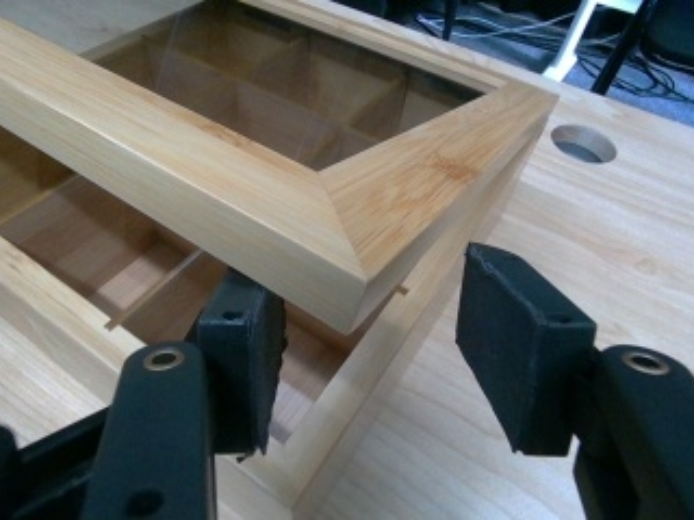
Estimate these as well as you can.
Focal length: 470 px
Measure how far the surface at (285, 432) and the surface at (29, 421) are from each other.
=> 0.110 m
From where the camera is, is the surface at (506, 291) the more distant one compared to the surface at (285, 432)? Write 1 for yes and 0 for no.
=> 0
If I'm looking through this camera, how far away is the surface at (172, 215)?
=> 0.089 m
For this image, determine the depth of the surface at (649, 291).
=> 0.281 m
